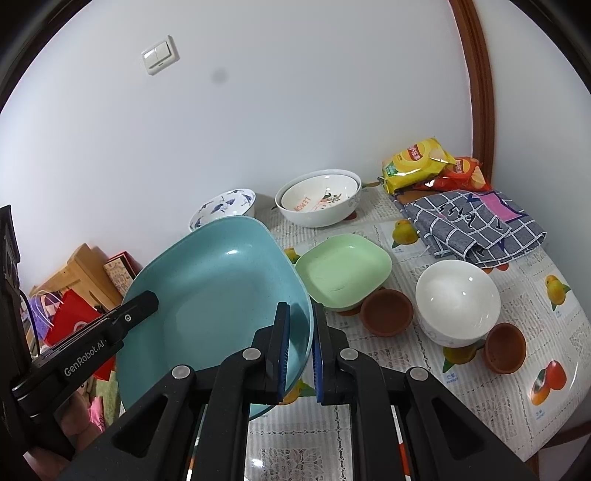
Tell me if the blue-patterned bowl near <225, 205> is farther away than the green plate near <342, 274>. yes
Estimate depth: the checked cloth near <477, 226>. Estimated at 33.2cm.
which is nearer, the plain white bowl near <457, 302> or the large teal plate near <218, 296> Closer: the large teal plate
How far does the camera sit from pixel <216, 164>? About 54.1cm from the camera.
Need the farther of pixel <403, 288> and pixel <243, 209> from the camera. Looks like pixel <243, 209>.
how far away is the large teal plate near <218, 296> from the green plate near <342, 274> Looks like 26.1cm.
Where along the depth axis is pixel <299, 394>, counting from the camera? Around 25.2cm.
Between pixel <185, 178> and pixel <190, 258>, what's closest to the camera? Should be pixel <190, 258>.
